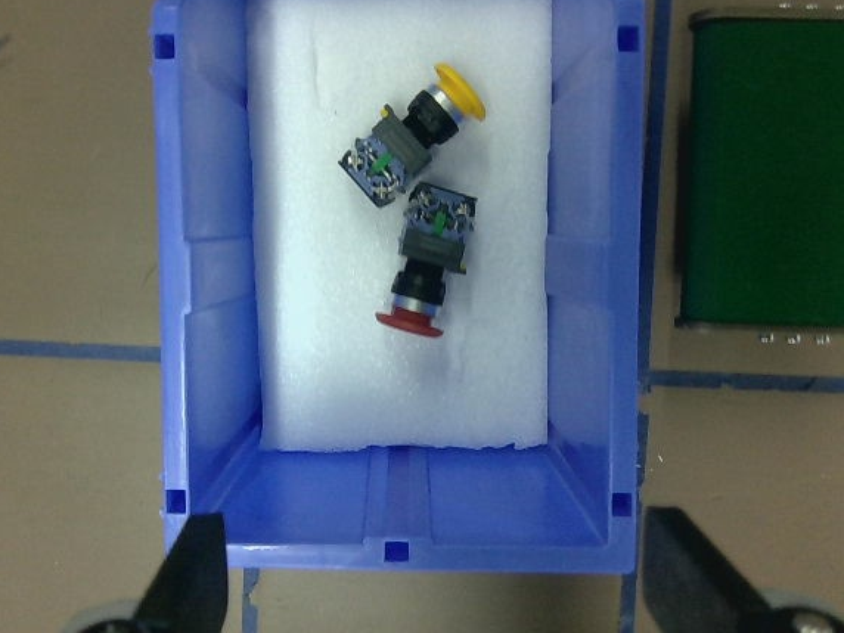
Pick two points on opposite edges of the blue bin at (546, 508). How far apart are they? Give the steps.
True size ~ 19.5 cm
Opposite edges: (161, 248), (638, 248)
Apparent size = 638 - 161 = 477 px
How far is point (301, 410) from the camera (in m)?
0.39
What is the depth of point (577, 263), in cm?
32.4
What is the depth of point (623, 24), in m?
0.27
